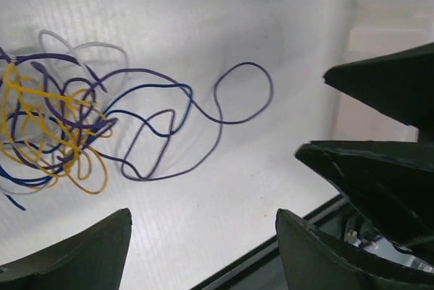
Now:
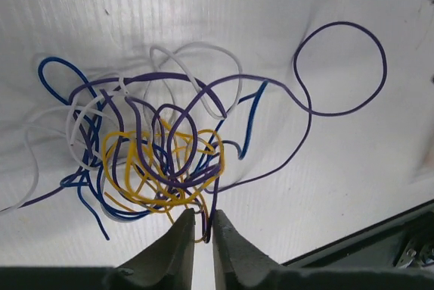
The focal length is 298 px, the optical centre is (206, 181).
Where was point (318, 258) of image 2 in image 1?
[255, 258]
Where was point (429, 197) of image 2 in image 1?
hidden
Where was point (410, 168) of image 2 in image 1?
hidden
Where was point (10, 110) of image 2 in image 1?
out of view
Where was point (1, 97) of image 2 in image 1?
out of view
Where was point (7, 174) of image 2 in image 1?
out of view
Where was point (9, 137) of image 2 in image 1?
out of view
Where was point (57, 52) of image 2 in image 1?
out of view
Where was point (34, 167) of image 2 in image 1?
out of view
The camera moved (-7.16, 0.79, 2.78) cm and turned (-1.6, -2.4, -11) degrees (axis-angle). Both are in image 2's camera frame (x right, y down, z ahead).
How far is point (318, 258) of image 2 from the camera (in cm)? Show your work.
Match in image 1: (255, 258)
Lens distortion: small
With the camera's turn undone = (255, 258) rotated by (1.6, 2.4, 11) degrees = (253, 259)
Parallax in x = 253 - 318 = -65 px
Pixels from centre = 253 - 206 = 47 px
Depth = (focal length * move right - pixels from centre * move ahead) / parallax = (298 * (-7.16) - 47 * 2.78) / (-65) = (-2133.68 - 130.66) / (-65) = -2264.34 / (-65) = 34.8 cm
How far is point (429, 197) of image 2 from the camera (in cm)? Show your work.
Match in image 1: hidden, so can't triangulate
Depth: about 39.6 cm
